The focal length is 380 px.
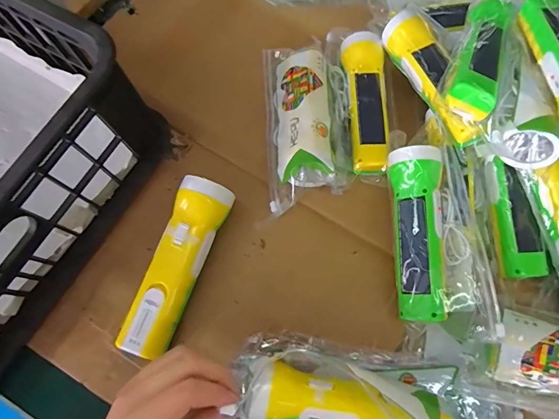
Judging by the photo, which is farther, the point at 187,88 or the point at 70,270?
the point at 187,88

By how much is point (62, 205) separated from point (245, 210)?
0.534ft

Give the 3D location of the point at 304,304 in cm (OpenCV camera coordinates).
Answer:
(2.6, 9.4, 37.7)

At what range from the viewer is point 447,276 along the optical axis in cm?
35.9

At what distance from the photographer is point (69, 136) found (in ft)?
1.036

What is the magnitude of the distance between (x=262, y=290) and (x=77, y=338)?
177 millimetres

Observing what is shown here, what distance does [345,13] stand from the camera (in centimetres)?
51.7

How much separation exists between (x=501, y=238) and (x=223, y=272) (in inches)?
11.27

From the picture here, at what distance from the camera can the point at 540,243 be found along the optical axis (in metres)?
0.360

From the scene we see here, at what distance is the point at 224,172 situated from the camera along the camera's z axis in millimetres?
434

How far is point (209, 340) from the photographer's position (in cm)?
37.5

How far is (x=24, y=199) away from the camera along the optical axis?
0.304 metres

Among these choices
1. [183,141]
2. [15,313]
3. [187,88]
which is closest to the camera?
[15,313]

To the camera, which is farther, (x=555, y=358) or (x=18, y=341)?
(x=18, y=341)

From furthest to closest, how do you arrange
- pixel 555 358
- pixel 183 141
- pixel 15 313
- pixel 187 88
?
pixel 187 88
pixel 183 141
pixel 15 313
pixel 555 358

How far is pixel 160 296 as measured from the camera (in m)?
0.353

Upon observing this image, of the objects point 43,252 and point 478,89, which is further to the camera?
point 43,252

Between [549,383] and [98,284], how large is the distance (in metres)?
0.432

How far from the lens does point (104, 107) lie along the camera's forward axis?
331mm

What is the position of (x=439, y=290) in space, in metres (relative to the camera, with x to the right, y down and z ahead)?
(0.145, 0.074, 0.333)

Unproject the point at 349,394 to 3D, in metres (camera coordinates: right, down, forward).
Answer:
(0.058, 0.153, 0.310)

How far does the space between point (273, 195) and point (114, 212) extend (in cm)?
16.6

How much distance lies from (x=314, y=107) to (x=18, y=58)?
0.343m
